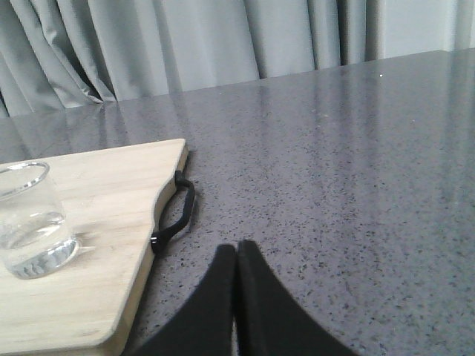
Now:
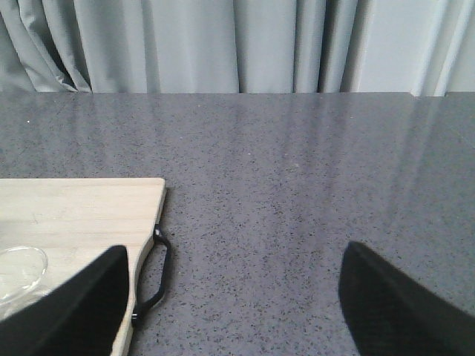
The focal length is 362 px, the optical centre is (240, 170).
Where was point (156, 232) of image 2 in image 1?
[177, 178]
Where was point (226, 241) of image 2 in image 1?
[255, 179]
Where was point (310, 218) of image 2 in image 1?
[347, 150]
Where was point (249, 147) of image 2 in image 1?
[273, 111]
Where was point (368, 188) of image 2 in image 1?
[410, 119]
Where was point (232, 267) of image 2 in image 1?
[263, 197]
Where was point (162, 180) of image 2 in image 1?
[183, 140]
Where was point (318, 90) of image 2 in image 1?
[341, 65]
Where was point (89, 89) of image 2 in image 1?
[114, 98]
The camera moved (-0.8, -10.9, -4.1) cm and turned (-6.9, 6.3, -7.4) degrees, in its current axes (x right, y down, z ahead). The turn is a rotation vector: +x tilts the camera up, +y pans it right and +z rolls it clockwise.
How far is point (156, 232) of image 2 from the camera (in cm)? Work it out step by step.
In image 1: (177, 178)
Lens distortion: small
With the camera's turn undone = (177, 178) rotated by (6.9, -6.3, 7.4) degrees = (137, 123)
Parallax in y = 123 − 232 = -109 px
Pixels from centre = 123 − 170 = -47 px
Depth = (focal length × move down − pixels from centre × move ahead) / parallax = (362 × (-10.9) − (-47) × (-4.1)) / (-109) = (-3945.8 − 192.7) / (-109) = -4138.5 / (-109) = 38.0 cm
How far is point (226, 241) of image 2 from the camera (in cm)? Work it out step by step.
In image 1: (255, 179)
Lens distortion: small
With the camera's turn undone = (255, 179) rotated by (6.9, -6.3, 7.4) degrees = (217, 135)
Parallax in y = 135 − 241 = -106 px
Pixels from centre = 135 − 170 = -35 px
Depth = (focal length × move down − pixels from centre × move ahead) / parallax = (362 × (-10.9) − (-35) × (-4.1)) / (-106) = (-3945.8 − 143.5) / (-106) = -4089.3 / (-106) = 38.6 cm
